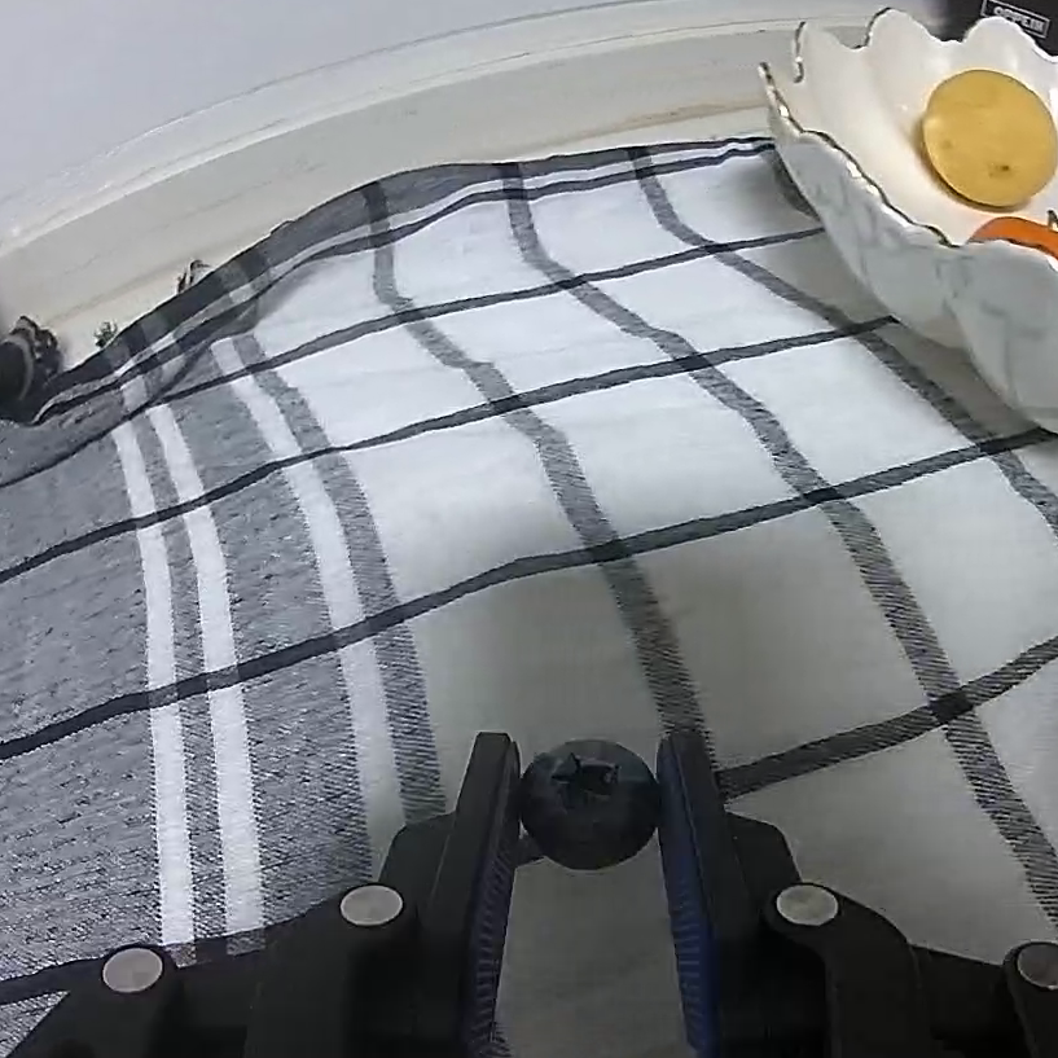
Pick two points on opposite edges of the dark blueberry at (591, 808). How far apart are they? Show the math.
Physical size ~ 1.9 cm
Edge pixels: (562, 745), (617, 865)
Apparent size = sqrt((617 - 562)**2 + (865 - 745)**2) = 132 px
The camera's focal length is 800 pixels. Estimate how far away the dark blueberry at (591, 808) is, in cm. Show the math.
Distance from the camera = focal length * physical size / apparent size = 800 * 1.9 / 132 = 11.5 cm
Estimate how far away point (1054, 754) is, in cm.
14.1
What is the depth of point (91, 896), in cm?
13.7
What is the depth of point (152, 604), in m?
0.187
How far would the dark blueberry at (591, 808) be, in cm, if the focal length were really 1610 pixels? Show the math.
Distance from the camera = focal length * physical size / apparent size = 1610 * 1.9 / 132 = 23.2 cm
